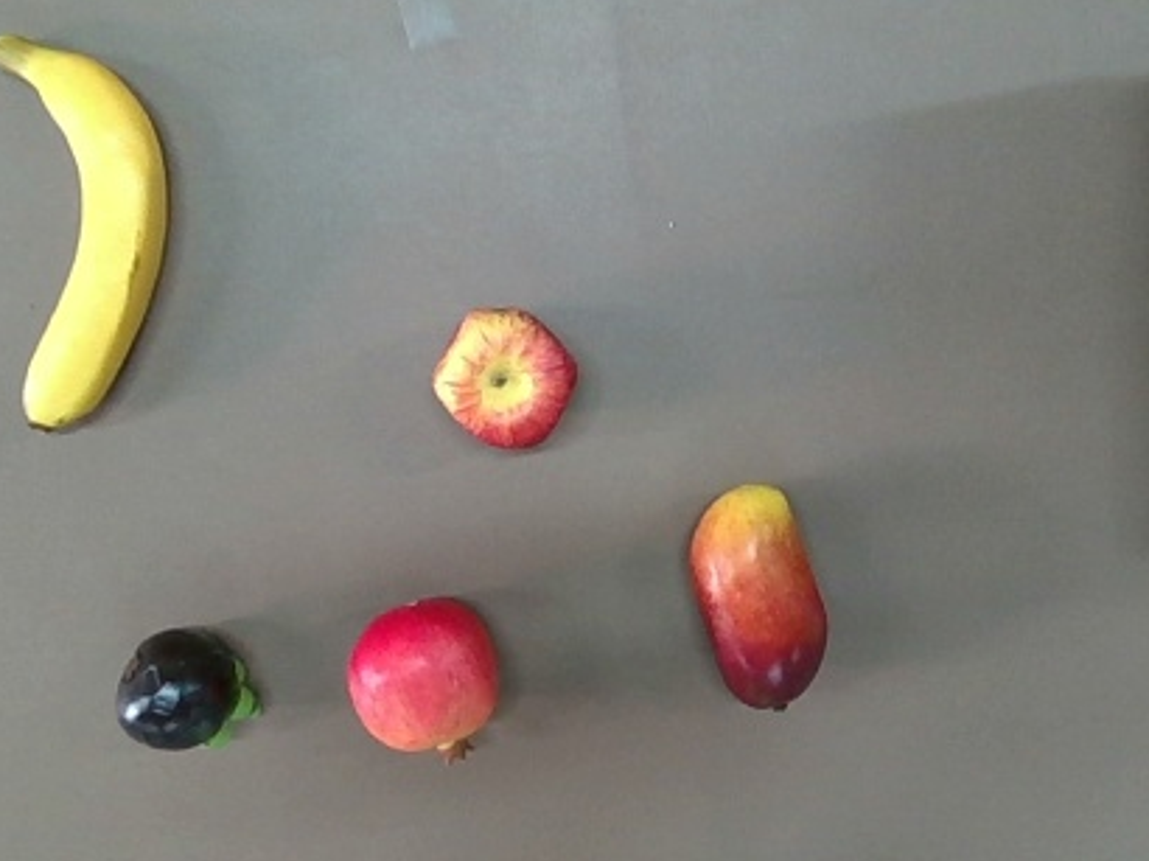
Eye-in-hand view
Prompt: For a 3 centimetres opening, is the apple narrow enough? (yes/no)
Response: No

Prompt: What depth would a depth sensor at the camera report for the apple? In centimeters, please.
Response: 51.9

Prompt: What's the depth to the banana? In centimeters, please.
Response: 52.5

